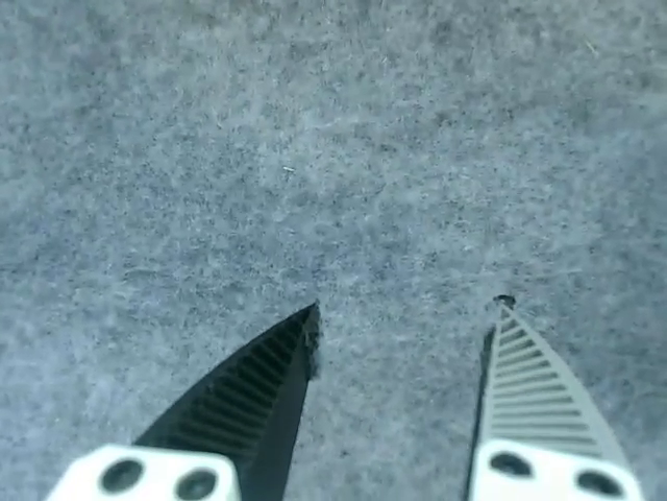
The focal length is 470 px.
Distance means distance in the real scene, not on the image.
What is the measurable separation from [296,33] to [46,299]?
0.116 m

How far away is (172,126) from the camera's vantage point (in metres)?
0.149

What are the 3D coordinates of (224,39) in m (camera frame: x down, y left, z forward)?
(-0.066, 0.034, 0.148)

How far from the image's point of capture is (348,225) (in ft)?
0.477

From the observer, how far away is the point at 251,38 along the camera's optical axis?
14.7 centimetres

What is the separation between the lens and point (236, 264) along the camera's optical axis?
0.148 m

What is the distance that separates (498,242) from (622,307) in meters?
0.041

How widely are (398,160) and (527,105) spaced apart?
41 mm

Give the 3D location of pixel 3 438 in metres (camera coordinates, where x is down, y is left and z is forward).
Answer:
(0.062, 0.108, 0.154)

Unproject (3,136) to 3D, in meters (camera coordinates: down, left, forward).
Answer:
(-0.037, 0.108, 0.154)

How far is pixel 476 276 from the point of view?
14.3cm

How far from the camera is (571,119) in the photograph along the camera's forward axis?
0.462ft

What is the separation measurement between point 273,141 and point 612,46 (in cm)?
10.5

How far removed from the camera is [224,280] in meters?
0.148

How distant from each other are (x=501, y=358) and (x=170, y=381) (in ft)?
0.333

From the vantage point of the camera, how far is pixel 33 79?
0.501 ft

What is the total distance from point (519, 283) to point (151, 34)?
0.138 m

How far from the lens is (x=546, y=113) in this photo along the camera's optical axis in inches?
5.56
